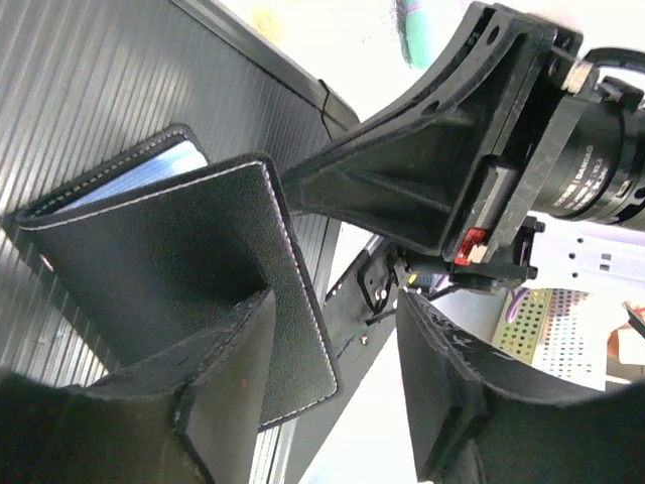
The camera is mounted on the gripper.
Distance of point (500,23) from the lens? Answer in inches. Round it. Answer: About 6 in.
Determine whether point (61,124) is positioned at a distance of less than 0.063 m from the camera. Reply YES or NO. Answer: NO.
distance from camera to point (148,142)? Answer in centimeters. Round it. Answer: Looks like 17 cm.
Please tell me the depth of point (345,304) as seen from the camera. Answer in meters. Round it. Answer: The depth is 0.44 m.
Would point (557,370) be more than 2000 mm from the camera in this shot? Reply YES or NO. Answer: NO.
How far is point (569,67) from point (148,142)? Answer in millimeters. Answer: Approximately 155 mm.
